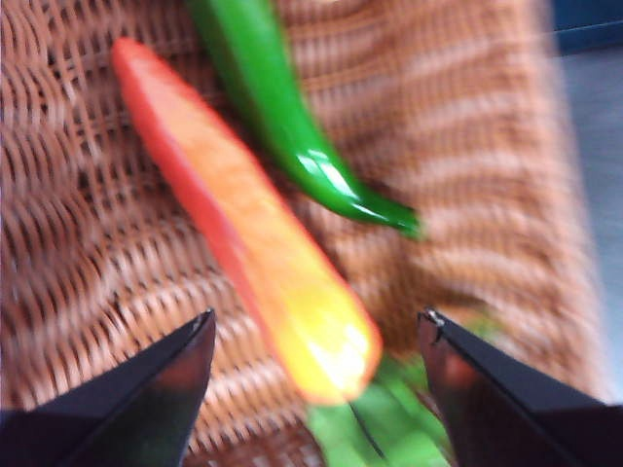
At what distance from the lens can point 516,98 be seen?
16.0 centimetres

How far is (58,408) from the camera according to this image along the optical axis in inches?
2.54

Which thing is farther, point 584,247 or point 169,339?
point 584,247

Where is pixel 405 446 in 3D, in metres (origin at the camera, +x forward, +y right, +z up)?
(0.077, 0.015, -0.037)

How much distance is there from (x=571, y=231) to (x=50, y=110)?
0.629 feet

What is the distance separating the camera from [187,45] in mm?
172

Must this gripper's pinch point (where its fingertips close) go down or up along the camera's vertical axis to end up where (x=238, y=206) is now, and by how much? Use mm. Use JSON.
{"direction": "up", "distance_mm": 36}

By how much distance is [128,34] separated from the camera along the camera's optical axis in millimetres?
168

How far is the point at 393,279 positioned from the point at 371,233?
2.4 cm

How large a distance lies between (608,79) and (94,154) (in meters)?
0.256

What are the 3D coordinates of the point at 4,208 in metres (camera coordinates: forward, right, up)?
(0.136, -0.096, 0.008)

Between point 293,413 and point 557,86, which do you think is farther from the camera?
point 557,86

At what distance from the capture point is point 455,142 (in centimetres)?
18.2

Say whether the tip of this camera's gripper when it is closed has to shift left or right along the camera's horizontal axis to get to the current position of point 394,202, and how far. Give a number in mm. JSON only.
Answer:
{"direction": "right", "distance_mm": 33}

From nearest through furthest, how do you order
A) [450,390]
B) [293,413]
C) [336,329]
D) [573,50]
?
[450,390]
[336,329]
[293,413]
[573,50]

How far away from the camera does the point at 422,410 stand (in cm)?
7.8

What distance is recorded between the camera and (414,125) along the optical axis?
0.637ft

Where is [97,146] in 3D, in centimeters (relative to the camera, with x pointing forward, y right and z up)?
(16.9, -8.4, 3.3)

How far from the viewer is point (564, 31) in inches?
8.93

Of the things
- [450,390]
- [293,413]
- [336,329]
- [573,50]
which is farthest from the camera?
[573,50]

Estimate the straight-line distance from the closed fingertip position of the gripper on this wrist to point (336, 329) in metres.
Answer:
0.021

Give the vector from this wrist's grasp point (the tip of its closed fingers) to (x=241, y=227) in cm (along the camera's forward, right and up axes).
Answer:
(2.0, -2.6, 2.9)

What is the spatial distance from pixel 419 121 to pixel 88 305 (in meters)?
0.149

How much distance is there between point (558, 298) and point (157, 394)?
15.0cm

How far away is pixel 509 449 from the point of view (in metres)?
0.051

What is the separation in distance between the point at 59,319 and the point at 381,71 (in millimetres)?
160
